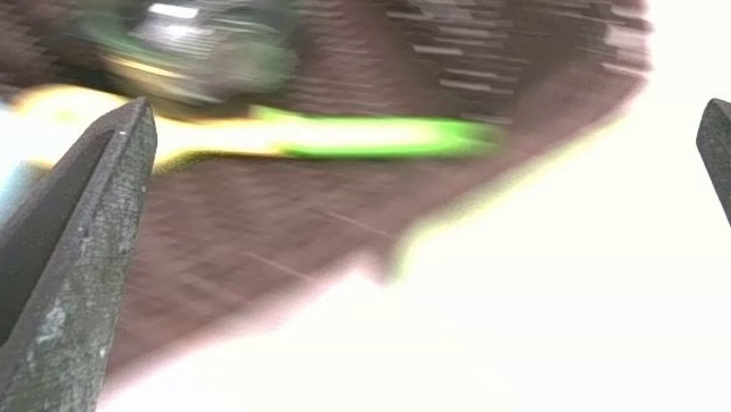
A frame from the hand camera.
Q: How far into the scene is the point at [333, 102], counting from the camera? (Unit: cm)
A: 29.6
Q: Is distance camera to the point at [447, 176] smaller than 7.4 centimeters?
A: no
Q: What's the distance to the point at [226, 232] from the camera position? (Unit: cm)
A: 27.6
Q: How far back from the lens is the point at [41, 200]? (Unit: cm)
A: 9.2
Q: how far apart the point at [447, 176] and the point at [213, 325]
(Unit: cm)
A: 6.5
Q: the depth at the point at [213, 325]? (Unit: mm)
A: 169
